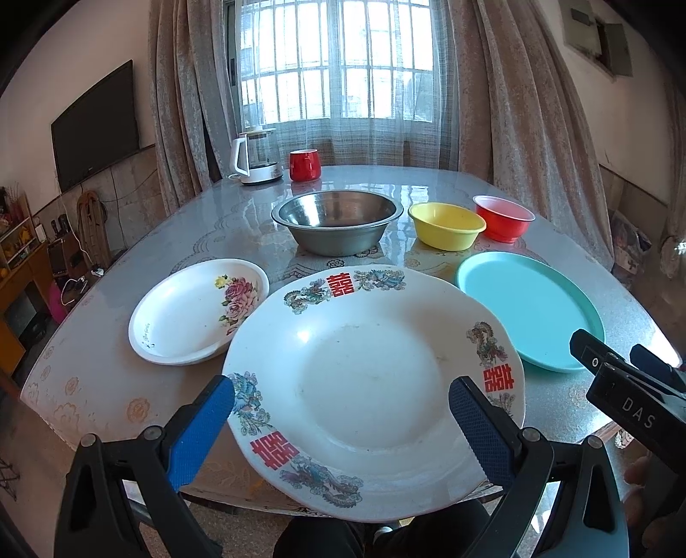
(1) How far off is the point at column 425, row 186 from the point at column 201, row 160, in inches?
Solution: 37.2 in
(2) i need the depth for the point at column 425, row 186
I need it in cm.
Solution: 64.0 cm
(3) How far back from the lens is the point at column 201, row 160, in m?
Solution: 0.928 m
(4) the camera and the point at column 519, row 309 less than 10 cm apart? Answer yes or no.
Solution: No
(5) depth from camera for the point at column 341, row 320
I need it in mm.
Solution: 219 mm
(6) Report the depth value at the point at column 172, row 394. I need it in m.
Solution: 0.174 m
